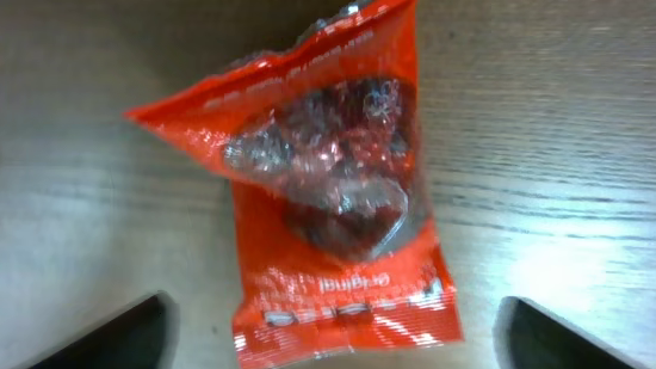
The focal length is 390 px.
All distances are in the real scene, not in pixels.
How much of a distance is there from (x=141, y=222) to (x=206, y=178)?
0.177 ft

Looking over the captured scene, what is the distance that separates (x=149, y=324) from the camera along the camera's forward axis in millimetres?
80

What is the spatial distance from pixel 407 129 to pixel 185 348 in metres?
0.226

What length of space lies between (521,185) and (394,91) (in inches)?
3.59

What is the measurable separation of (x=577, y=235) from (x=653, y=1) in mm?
102

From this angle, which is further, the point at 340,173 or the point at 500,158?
the point at 500,158

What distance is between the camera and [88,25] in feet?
0.566

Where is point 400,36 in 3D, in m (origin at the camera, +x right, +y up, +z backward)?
(0.023, 0.047, -0.121)

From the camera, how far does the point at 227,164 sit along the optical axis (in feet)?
0.425

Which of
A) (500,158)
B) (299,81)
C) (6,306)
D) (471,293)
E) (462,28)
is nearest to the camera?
(299,81)

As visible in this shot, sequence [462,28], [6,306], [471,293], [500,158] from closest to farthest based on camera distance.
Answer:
[462,28] → [500,158] → [471,293] → [6,306]

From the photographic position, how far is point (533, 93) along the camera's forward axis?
0.156 m

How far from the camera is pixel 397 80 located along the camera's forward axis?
0.399ft

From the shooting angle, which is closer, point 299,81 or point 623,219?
point 299,81

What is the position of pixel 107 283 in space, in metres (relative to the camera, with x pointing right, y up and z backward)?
(-0.140, -0.063, -0.248)

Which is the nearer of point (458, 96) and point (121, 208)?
point (458, 96)

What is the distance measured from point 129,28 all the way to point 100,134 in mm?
59

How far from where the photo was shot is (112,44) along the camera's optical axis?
6.88 inches

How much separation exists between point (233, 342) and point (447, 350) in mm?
135

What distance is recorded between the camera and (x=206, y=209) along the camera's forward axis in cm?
20.9

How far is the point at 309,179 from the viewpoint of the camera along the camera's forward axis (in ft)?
0.413

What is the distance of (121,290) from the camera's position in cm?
24.9

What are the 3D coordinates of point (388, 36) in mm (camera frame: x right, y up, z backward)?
(19, 47, -120)
